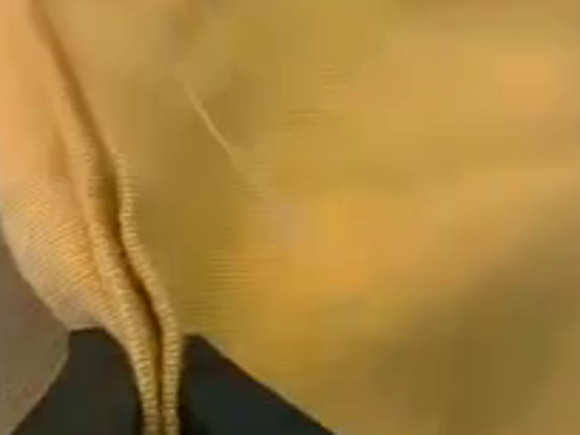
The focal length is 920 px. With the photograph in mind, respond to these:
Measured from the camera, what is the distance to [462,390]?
0.144 meters

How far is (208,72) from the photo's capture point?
13.0 centimetres

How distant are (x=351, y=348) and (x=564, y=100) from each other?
0.186 feet

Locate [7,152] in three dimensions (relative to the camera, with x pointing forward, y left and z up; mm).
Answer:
(112, 35, 8)

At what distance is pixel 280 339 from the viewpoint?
4.94 inches

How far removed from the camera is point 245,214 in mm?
127

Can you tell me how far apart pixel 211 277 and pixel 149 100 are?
24 mm

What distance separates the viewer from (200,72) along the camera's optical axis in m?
0.129

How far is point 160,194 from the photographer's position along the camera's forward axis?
0.377 feet

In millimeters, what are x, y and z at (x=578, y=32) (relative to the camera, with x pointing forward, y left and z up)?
(163, -44, 30)

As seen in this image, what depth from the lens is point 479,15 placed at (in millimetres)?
156

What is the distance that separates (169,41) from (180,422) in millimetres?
58

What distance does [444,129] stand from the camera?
14.8cm

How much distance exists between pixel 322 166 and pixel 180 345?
0.154ft

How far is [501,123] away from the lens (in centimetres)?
15.2

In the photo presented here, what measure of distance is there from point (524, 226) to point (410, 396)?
3.2 centimetres

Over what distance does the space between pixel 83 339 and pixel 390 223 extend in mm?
54

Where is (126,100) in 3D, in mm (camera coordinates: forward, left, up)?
(115, 21, 15)
